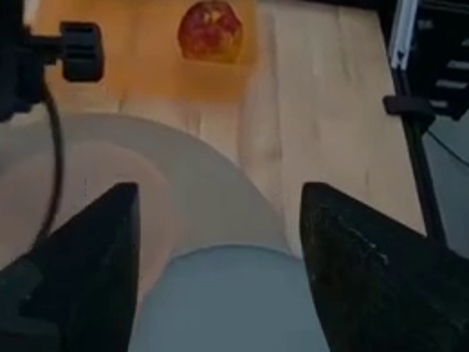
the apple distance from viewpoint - 640 mm.
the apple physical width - 70 mm.
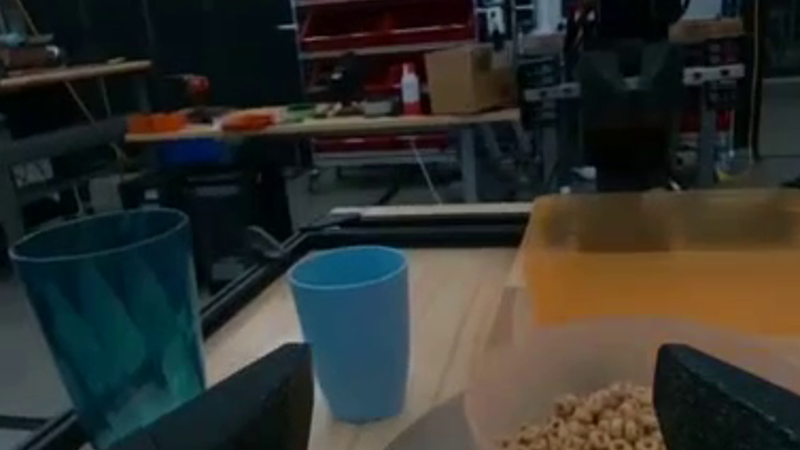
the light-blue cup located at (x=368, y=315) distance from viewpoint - 417 mm.
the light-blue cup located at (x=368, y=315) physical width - 66 mm.
